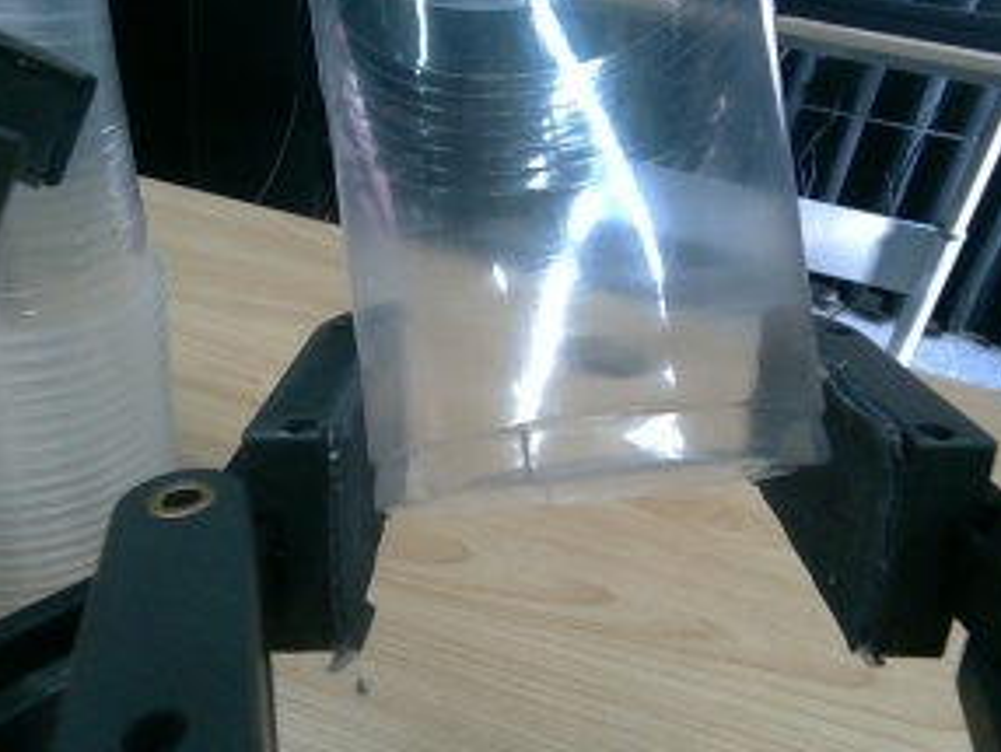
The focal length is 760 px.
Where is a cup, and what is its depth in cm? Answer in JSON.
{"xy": [575, 211], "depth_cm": 7.3}
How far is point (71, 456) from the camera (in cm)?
19.2
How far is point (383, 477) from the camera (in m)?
0.08
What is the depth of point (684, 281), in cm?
7.4
